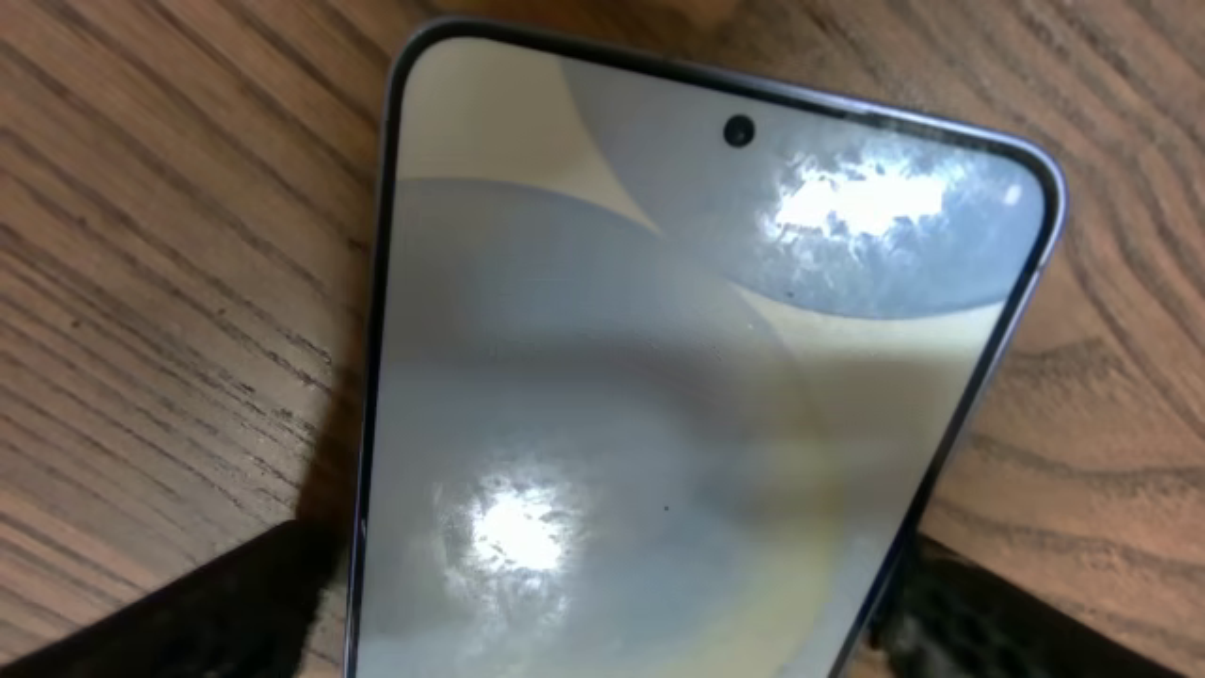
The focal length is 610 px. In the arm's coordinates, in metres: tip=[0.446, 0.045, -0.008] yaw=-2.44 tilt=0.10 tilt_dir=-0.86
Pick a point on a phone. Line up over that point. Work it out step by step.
Phone: at (708, 264)
Going straight down, the gripper lands at: (597, 556)
Error right in the picture ≈ 0.014 m
Error up in the picture ≈ 0.047 m
Picture right, in the arm's axes = (cos(yaw), sin(yaw)) = (cos(-2.44), sin(-2.44)) = (-0.764, -0.645)
Picture up, in the arm's axes = (-sin(yaw), cos(yaw)) = (0.645, -0.764)
Move = error right × picture right + error up × picture up = 0.014 × (-0.764, -0.645) + 0.047 × (0.645, -0.764) = (0.020, -0.045) m
Goal = tip + move = (0.446, 0.045) + (0.020, -0.045) = (0.466, 0.000) m
Length of the move = √(0.020² + (-0.045)²) = 0.049 m
Lined up already (within 0.02 m)? 0.049 ≥ 0.02, so no
